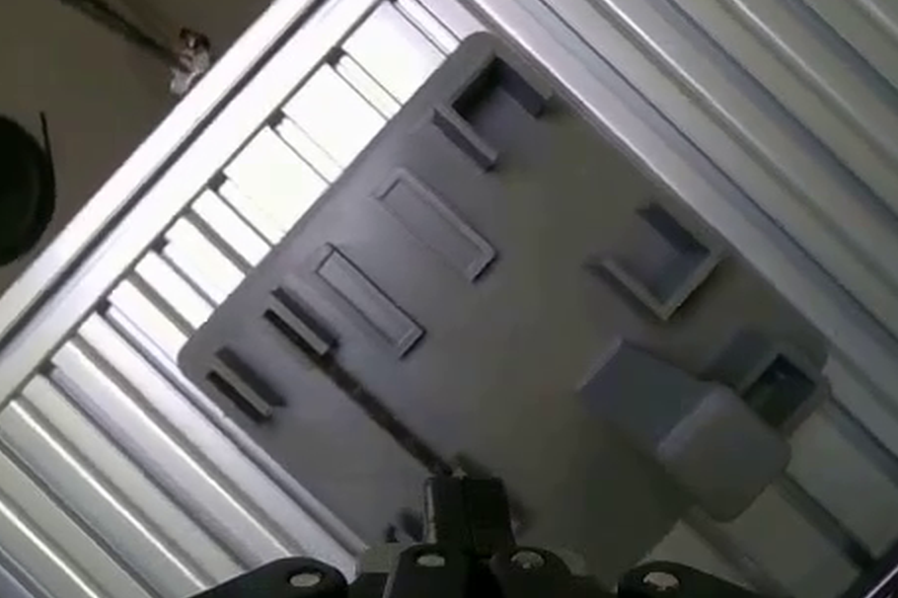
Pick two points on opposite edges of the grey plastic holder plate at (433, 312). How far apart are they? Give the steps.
True span ~ 21.4 cm
Edges: (326, 193), (678, 513)
Span in pixels = sqrt((678 - 326)**2 + (513 - 193)**2) = 476 px
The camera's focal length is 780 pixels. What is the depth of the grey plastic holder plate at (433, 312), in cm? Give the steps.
Distance = focal length * true span / span in pixels = 780 * 21.4 / 476 = 35.1 cm
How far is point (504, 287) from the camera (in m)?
0.347
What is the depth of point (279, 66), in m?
0.358
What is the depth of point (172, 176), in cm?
36.1
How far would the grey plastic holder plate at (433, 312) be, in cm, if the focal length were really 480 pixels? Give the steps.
Distance = focal length * true span / span in pixels = 480 * 21.4 / 476 = 21.6 cm
